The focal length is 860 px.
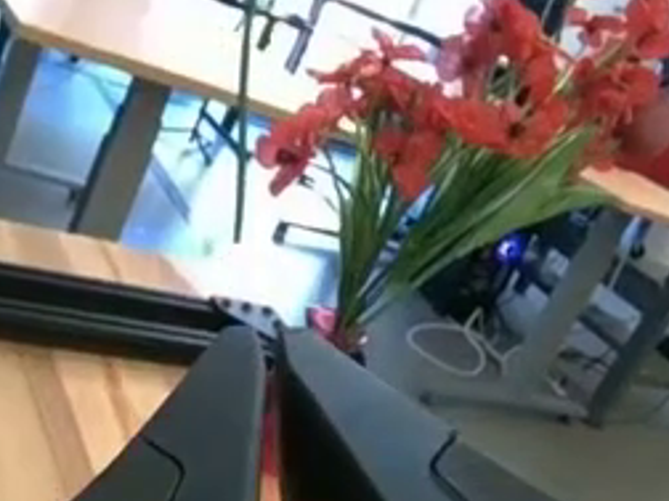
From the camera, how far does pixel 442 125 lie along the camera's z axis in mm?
432

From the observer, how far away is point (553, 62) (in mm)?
468

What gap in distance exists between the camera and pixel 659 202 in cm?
273.8

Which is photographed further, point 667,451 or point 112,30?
point 667,451

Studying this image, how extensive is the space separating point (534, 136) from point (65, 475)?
305 mm

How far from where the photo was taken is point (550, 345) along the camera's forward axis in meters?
2.965

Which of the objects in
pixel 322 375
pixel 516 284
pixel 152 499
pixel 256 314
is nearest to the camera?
pixel 152 499

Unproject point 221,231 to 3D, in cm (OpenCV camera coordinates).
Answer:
(-44.2, -7.3, 331.0)

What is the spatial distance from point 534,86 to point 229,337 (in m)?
0.396

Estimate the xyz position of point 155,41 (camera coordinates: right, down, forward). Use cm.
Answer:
(-36.3, -42.4, 170.4)

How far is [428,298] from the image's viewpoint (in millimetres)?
3639

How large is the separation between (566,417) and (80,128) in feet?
6.707

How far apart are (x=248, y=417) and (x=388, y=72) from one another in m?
0.366

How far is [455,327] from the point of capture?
3446 millimetres

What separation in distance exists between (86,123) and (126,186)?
1.626 metres

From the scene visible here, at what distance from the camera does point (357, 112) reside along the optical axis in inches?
16.74

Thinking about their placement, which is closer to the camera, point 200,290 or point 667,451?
point 200,290

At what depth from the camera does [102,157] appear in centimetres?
177.6

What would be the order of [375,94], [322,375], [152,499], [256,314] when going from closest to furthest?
[152,499] < [322,375] < [375,94] < [256,314]

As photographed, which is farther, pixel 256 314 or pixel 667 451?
pixel 667 451

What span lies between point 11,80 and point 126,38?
3.480 ft

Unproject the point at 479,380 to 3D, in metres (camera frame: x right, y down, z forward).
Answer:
(0.480, 0.443, 3.080)

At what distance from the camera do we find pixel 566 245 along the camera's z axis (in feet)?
11.011
